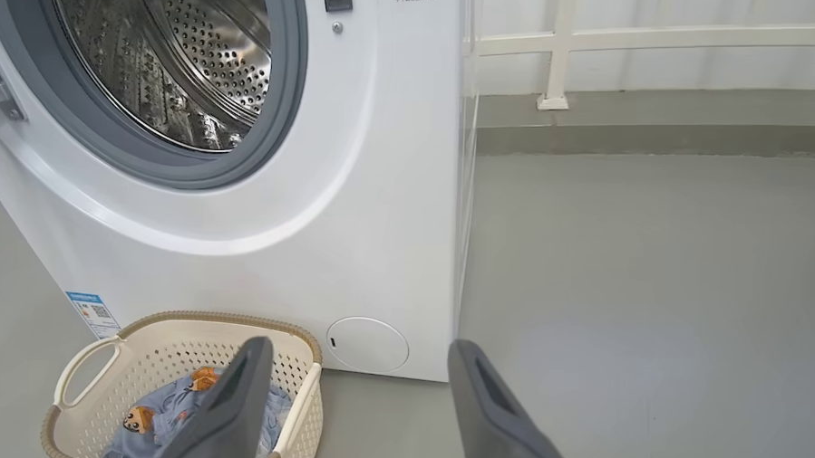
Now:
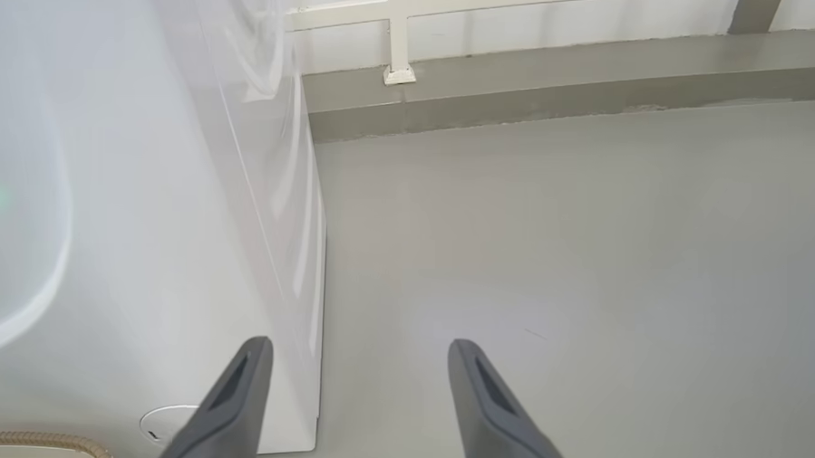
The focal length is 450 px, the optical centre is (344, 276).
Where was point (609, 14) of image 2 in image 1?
[776, 62]
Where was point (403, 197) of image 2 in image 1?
[543, 209]
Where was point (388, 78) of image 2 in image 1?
[541, 104]
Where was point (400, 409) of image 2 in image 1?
[525, 372]
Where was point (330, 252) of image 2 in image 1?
[472, 245]
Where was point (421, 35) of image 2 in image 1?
[577, 68]
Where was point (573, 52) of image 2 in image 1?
[733, 95]
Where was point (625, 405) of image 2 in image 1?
[739, 404]
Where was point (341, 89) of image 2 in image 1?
[494, 110]
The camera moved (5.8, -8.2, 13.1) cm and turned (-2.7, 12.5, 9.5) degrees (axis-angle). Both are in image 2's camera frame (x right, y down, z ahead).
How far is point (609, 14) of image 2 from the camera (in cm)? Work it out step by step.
In image 1: (776, 62)
Lens distortion: too large to triangulate
Depth by eye ≈ 101.7 cm
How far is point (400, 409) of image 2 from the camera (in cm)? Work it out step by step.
In image 1: (525, 372)
Lens distortion: small
Without the rotation = (525, 372) rotated by (2.7, -12.5, -9.5) degrees = (429, 324)
Shift in y = 324 − 409 = -85 px
Pixels from centre = 324 − 276 = 48 px
Depth = (focal length × move down − pixels from centre × move ahead) / shift = (450 × (-8.2) − 48 × 13.1) / (-85) = (-3690 − 628.8) / (-85) = -4318.8 / (-85) = 50.8 cm
